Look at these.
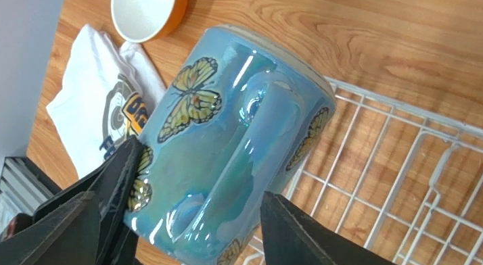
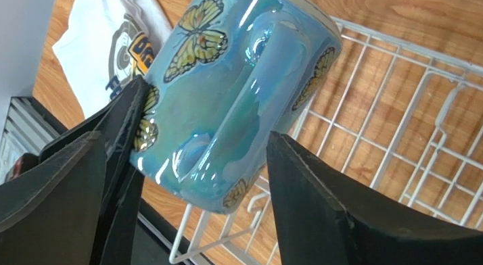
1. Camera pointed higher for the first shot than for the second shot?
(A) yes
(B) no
A
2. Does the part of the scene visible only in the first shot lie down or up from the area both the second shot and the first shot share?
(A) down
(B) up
B
